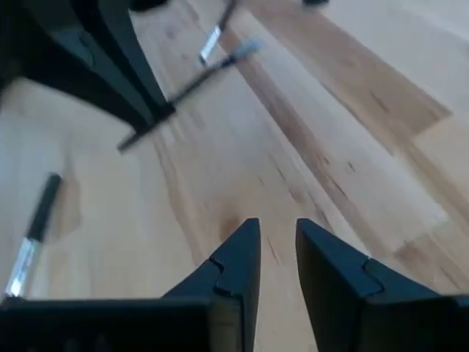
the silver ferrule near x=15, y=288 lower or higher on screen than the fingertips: lower
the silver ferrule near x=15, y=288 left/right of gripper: left
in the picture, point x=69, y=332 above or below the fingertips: below
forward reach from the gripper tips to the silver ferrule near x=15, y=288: 10.6 cm
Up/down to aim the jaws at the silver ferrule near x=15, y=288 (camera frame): down
